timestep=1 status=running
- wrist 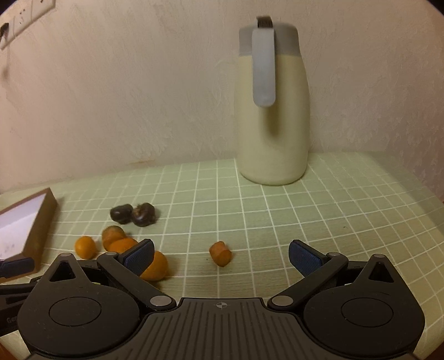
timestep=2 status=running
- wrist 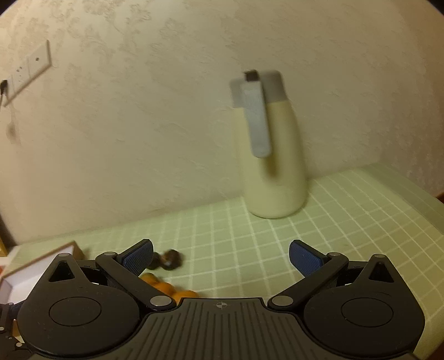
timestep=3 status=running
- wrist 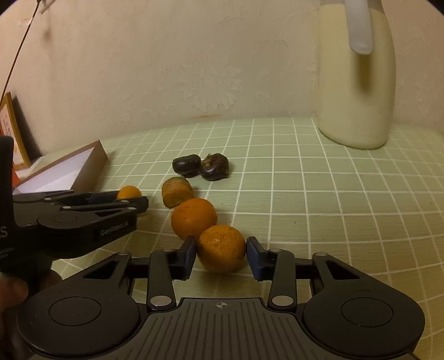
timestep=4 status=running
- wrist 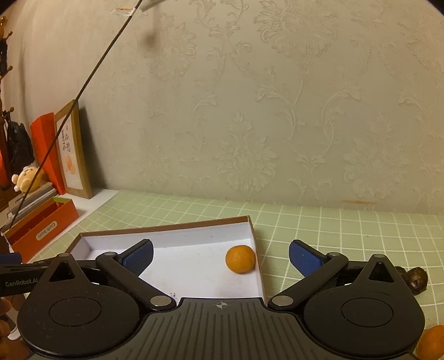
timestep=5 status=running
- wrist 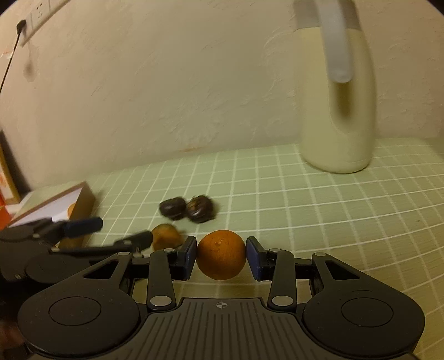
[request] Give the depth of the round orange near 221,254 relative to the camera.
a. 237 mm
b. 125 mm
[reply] b.
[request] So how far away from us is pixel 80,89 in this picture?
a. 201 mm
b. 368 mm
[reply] b.
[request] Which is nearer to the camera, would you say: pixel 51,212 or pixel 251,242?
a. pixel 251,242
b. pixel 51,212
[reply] a.
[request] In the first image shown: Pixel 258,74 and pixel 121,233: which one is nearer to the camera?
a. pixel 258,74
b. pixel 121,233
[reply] a.
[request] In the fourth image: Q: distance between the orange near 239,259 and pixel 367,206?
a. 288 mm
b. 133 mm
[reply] a.
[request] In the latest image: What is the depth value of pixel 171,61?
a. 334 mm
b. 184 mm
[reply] a.
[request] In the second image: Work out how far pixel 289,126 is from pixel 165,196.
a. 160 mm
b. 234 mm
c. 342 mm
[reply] c.
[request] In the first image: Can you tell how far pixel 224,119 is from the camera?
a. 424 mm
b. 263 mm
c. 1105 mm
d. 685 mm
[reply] a.
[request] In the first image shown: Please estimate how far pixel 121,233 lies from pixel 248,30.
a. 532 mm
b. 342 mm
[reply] b.
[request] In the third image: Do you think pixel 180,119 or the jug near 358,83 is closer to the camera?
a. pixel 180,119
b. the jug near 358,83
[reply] b.
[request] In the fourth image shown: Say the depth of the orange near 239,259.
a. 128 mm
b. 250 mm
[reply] b.
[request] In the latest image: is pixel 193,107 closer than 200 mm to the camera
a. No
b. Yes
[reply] a.
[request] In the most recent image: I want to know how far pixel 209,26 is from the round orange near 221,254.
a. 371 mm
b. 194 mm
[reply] a.
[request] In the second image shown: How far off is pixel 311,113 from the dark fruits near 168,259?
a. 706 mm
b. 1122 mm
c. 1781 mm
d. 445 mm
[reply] d.
